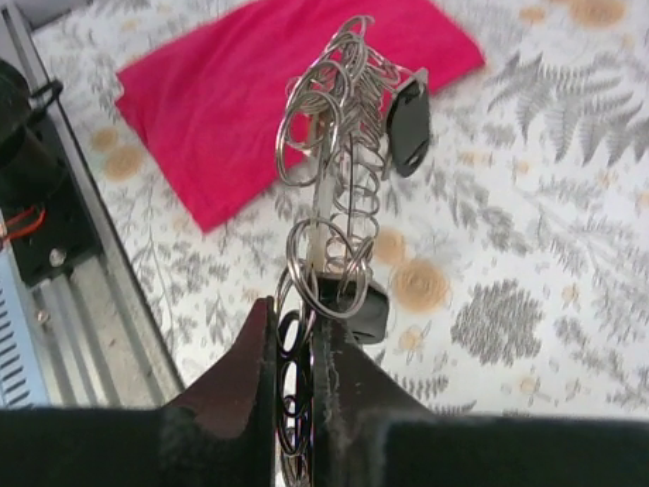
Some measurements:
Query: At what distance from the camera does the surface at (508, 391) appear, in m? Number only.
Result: 0.356
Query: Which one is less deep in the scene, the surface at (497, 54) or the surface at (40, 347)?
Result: surface at (40, 347)
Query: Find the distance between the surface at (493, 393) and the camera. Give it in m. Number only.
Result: 0.357
